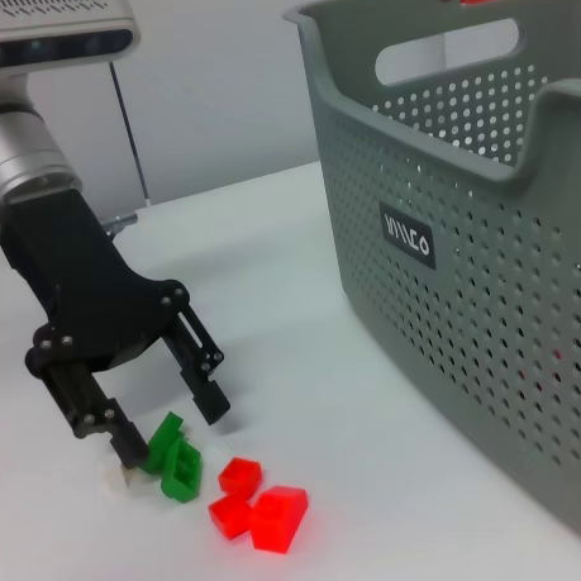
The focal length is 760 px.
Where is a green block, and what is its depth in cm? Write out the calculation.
Position in the image: (176, 455)
Opposite edges: (163, 467), (201, 473)
Apparent span = √((201 - 163)² + (473 - 467)²) = 38 px
True span ≈ 2.0 cm
Distance = focal length × true span / apparent span = 760 × 2.0 / 38 = 40.0 cm
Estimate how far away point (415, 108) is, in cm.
53.0
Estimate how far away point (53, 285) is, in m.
0.37
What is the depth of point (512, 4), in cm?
51.4
